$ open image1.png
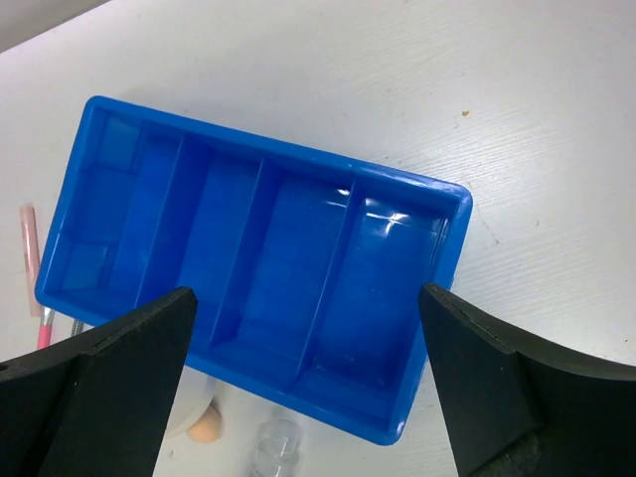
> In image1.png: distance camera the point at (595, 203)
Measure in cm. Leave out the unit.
33.7
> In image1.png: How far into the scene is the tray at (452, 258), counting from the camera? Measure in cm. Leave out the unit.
28.6
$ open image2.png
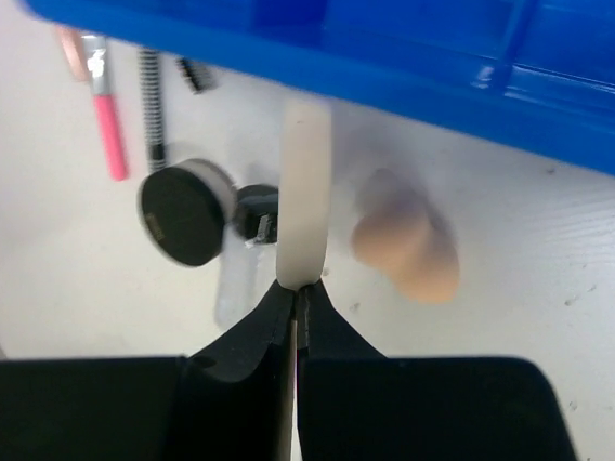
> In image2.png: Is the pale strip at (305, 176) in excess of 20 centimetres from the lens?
no
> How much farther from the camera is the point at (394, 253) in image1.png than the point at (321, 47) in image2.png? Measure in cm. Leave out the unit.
24.4
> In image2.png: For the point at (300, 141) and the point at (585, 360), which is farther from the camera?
point at (585, 360)
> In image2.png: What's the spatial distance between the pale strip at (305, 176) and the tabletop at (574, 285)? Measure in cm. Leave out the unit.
14.4
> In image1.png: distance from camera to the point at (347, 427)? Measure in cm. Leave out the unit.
29.3
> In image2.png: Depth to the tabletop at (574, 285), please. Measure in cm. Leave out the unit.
18.7
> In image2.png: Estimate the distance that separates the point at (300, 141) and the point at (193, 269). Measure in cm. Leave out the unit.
21.8
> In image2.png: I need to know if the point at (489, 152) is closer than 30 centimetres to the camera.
yes
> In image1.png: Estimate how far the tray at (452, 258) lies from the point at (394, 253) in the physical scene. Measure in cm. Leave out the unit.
8.7
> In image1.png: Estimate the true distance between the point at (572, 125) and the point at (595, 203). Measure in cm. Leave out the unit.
7.1
